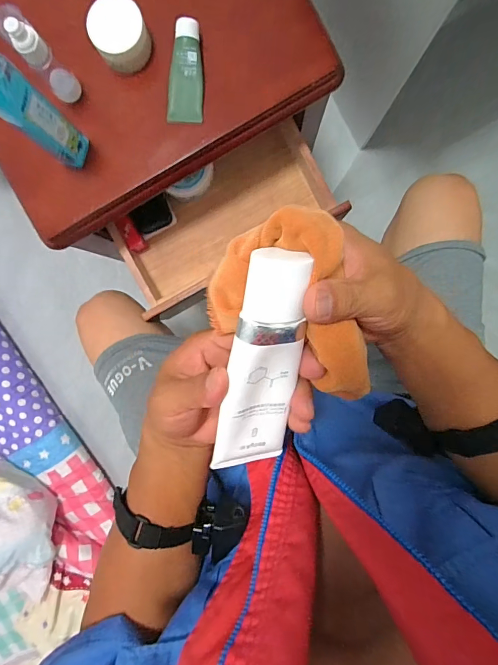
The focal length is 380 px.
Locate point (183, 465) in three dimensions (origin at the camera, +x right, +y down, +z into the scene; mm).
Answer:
(-58, 117, 335)

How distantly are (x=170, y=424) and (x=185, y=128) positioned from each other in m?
0.395

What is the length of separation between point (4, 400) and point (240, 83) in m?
0.904

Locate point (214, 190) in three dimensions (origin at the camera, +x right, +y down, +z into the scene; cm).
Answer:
(-6.0, -24.8, 66.7)

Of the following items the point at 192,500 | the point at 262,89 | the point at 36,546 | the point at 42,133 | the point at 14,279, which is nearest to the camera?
the point at 192,500

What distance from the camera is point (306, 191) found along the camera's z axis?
2.167ft

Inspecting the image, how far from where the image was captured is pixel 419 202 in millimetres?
527

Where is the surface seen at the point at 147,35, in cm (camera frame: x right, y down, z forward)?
(-12.6, -36.8, 47.3)

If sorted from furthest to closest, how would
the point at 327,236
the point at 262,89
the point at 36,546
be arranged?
the point at 36,546, the point at 262,89, the point at 327,236

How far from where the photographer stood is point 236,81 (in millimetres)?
485

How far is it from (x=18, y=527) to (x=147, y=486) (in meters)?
0.761

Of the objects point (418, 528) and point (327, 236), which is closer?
point (327, 236)

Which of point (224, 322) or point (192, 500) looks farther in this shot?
point (192, 500)

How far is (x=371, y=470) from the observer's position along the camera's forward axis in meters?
0.337

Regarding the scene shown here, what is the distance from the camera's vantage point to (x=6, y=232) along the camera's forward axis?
1.015 meters

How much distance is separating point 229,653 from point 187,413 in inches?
5.73

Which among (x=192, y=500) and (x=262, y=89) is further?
(x=262, y=89)

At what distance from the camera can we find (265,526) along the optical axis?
298mm

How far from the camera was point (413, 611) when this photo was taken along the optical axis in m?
0.204

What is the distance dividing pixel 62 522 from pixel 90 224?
82.4 centimetres

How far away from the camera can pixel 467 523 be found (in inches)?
10.46

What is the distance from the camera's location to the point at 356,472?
0.338 meters

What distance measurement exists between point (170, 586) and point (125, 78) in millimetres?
583
